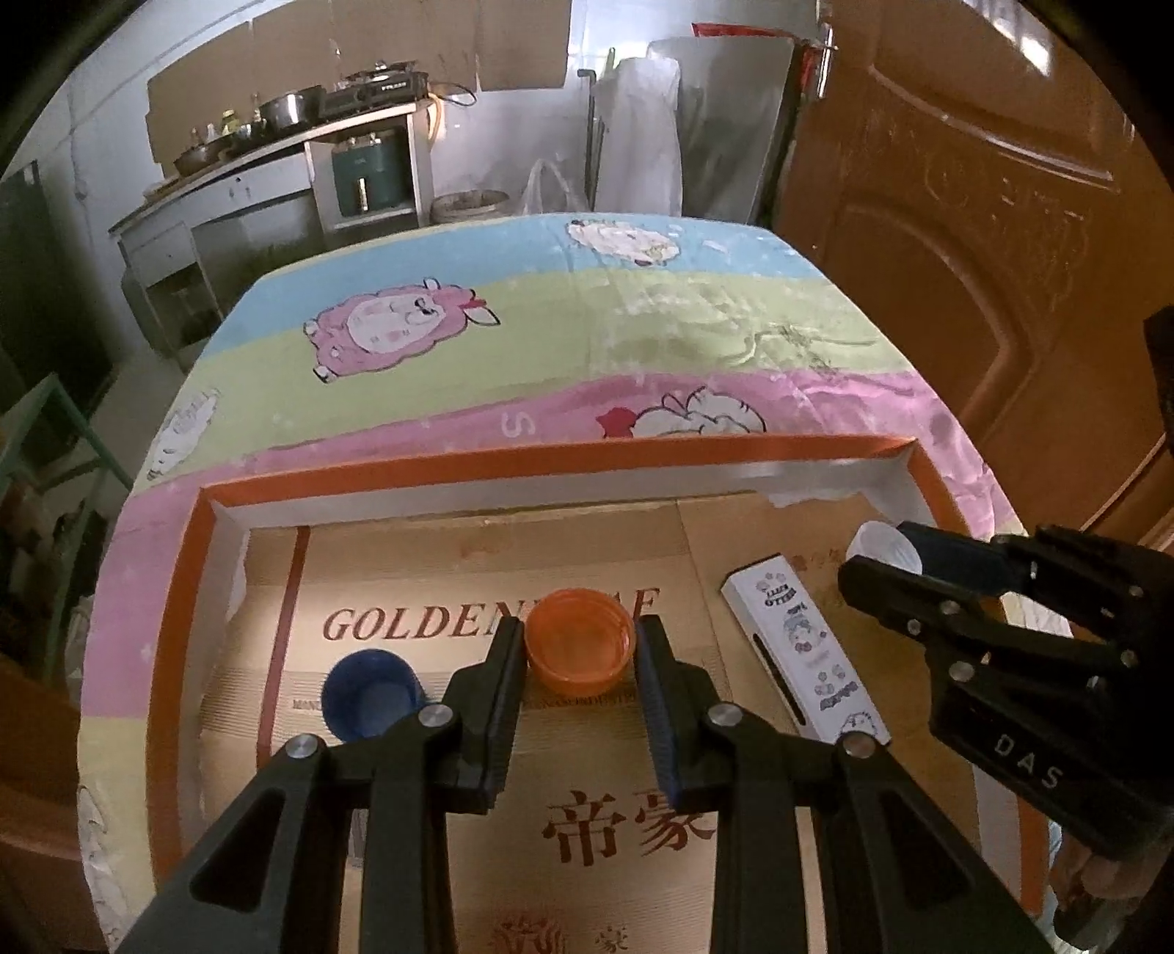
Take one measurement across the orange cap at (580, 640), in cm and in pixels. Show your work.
Actual size ≈ 3.1 cm
Edges: (580, 588), (580, 697)
Size in pixels = 697 - 588 = 109 px
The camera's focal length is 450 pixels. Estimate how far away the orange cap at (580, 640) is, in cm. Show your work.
Depth = focal length × actual size / size in pixels = 450 × 3.1 / 109 = 12.8 cm
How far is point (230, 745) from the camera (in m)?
0.101
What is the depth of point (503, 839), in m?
0.099
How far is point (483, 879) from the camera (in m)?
0.092
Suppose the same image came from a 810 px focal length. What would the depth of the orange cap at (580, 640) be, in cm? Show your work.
Depth = focal length × actual size / size in pixels = 810 × 3.1 / 109 = 23.0 cm
